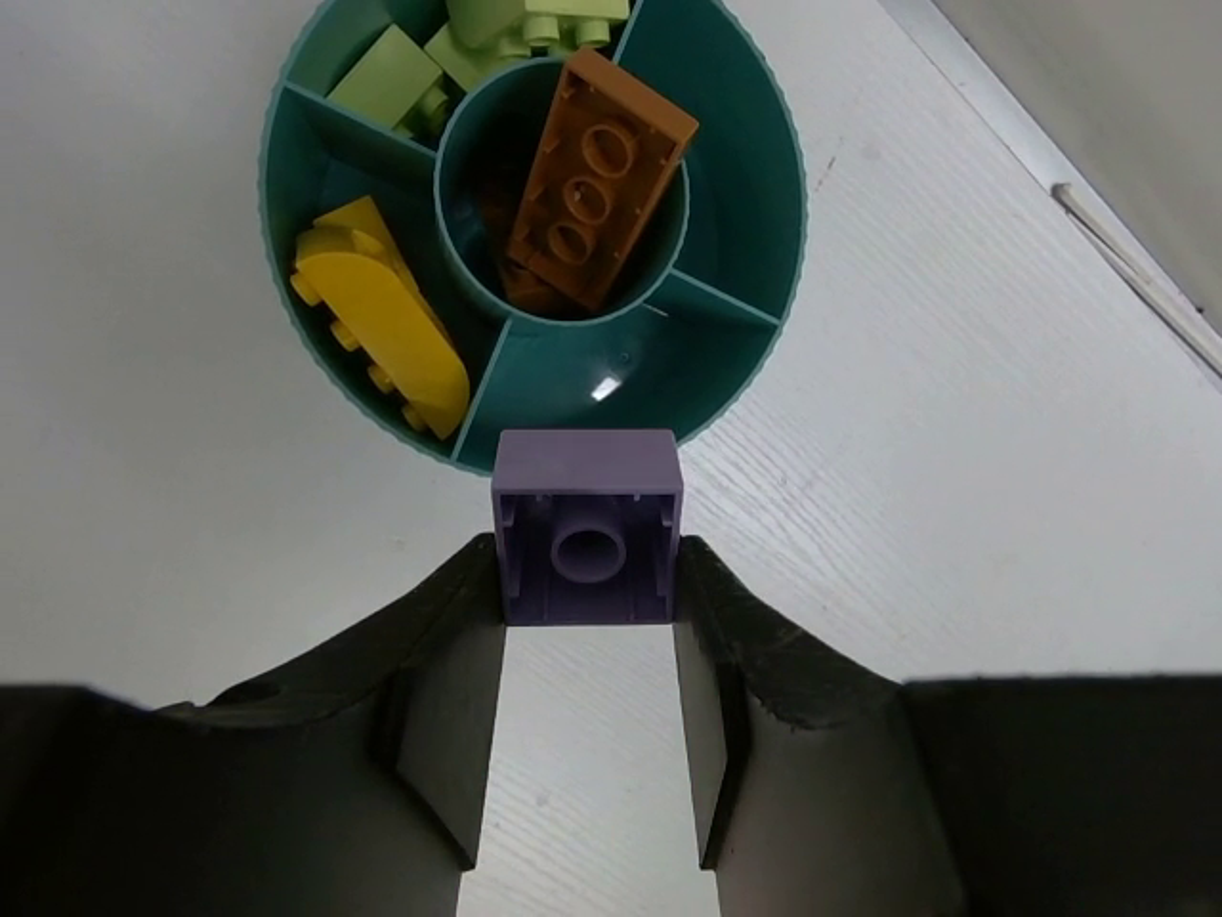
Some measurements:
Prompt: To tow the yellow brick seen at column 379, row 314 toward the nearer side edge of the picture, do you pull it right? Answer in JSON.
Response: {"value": "no"}

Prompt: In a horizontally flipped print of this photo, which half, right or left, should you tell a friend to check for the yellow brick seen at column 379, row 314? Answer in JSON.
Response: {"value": "right"}

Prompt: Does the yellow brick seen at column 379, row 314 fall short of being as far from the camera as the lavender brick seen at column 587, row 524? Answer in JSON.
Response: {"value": "no"}

